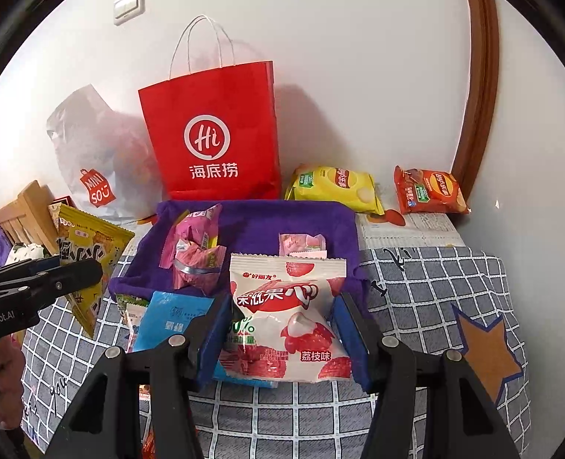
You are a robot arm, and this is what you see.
Q: Say whether point (277, 249) is located less than 20 cm from the camera that shot this. Write 1 for yes and 0 for no.
A: 0
Q: Say whether point (393, 198) is located less than 75 cm from the camera that shot this. Write 1 for yes and 0 for no.
A: 1
Q: Say whether point (454, 268) is located less than 13 cm from the camera that shot this. Write 1 for yes and 0 for no.
A: 0
Q: Say whether point (205, 346) is located less than 4 cm from the camera that shot this. Write 1 for yes and 0 for no.
A: 0
